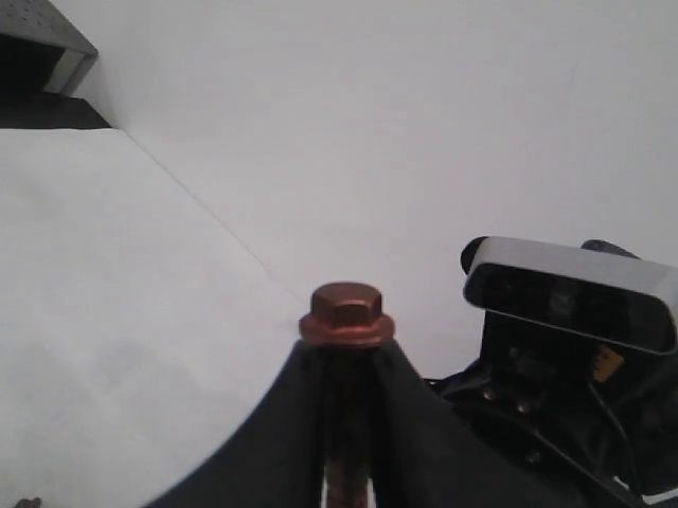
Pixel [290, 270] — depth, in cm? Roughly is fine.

70 cm.

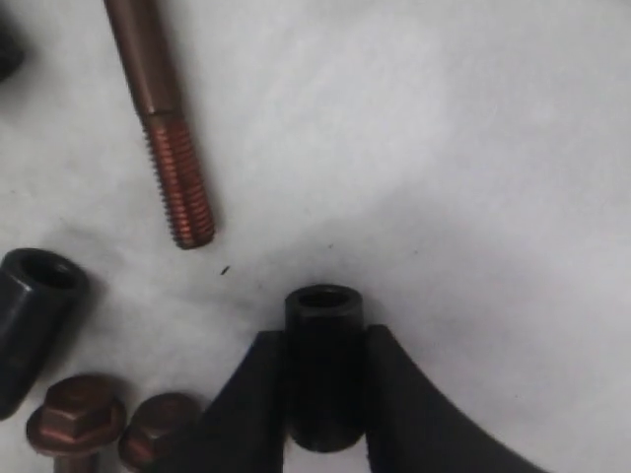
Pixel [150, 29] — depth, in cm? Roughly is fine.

9 cm.

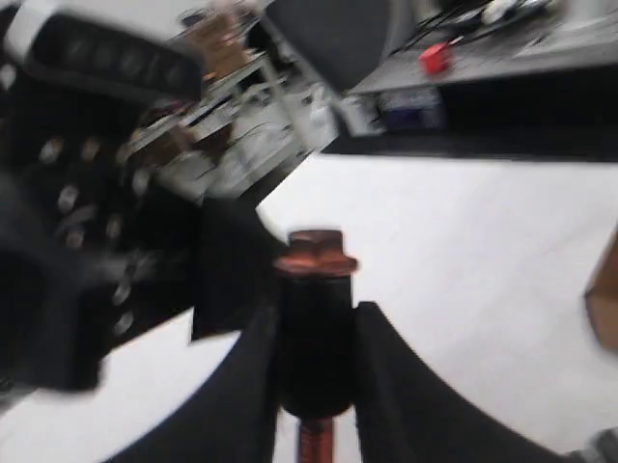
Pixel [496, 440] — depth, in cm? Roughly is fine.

7 cm.

